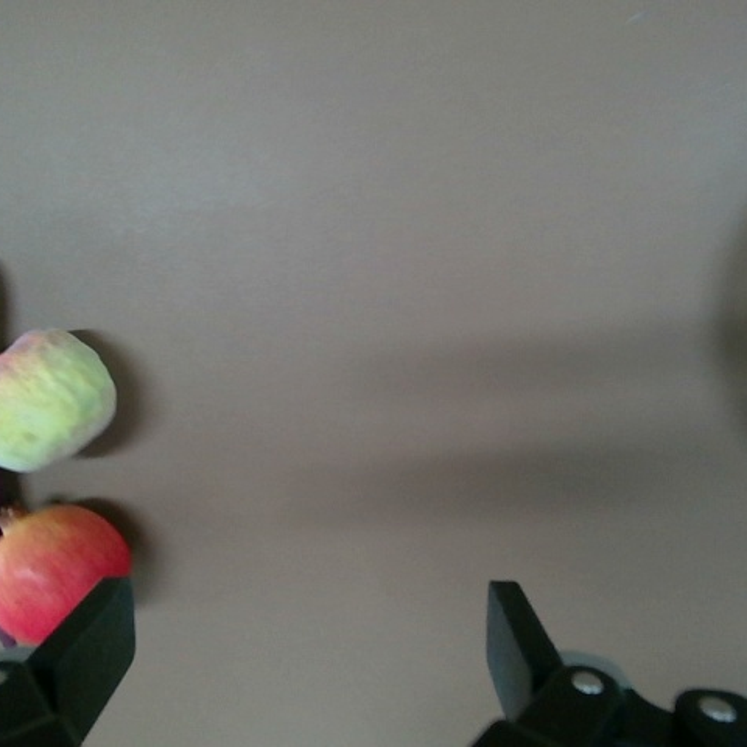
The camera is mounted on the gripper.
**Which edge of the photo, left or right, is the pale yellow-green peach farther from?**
right

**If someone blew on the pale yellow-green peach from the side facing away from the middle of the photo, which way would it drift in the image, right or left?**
right

